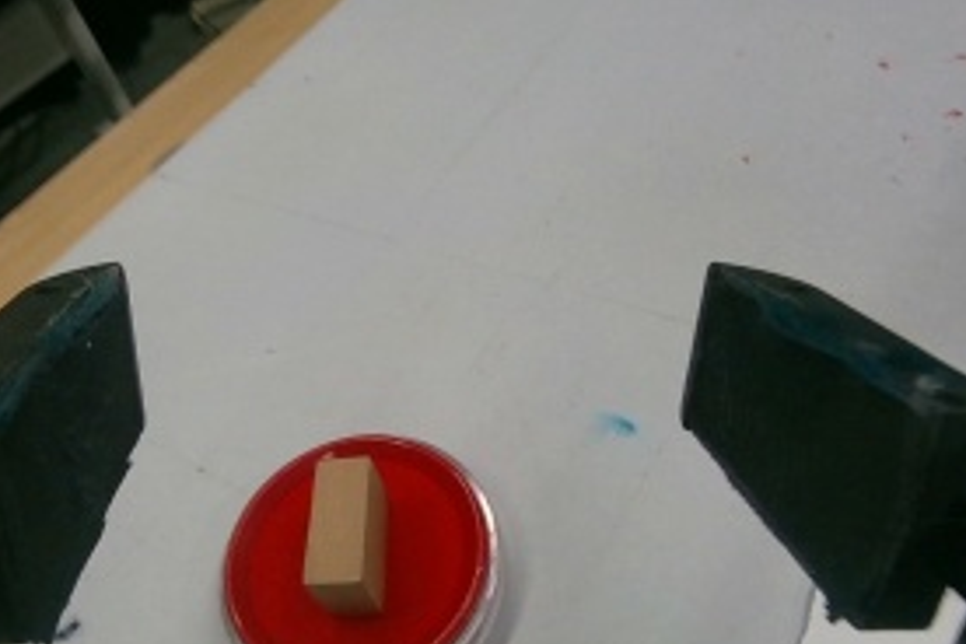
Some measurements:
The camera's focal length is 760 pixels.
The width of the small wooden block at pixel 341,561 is 0.8 inches.
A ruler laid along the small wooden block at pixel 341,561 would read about 1.5 inches.
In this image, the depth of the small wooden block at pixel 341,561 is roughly 7.2 inches.
